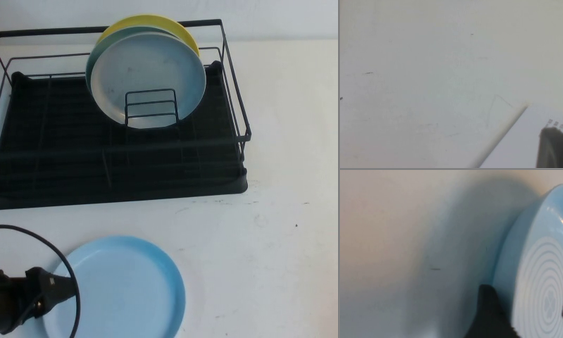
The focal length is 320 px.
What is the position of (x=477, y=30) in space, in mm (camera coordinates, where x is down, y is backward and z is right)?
(-71, -425, 34)

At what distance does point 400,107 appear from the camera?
1.035 ft

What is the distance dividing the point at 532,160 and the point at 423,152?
90mm

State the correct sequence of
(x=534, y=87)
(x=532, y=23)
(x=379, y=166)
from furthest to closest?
(x=532, y=23) > (x=534, y=87) > (x=379, y=166)

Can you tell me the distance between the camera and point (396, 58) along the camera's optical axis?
0.381m

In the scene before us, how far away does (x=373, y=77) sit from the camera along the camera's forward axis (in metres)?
0.354

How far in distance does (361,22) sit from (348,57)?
0.266 ft

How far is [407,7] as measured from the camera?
47.5 cm

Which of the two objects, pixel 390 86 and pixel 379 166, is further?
pixel 390 86

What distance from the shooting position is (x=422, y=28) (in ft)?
1.418

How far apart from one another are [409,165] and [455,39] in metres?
0.199

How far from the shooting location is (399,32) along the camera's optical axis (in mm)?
424

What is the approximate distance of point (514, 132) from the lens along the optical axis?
28.2 cm

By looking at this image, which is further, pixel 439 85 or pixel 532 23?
pixel 532 23

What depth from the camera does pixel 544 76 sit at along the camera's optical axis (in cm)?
35.0

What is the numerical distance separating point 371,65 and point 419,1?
0.541 feet

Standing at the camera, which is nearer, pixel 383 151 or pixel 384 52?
pixel 383 151

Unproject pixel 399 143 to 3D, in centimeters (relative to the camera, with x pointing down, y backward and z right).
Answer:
(5.3, -28.0, -4.6)

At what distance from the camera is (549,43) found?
1.301ft

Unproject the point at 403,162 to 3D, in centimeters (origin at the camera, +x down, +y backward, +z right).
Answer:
(6.5, -26.3, -4.0)

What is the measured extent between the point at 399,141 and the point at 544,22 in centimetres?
26.6

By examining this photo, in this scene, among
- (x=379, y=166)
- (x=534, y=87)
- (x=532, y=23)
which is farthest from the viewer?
(x=532, y=23)
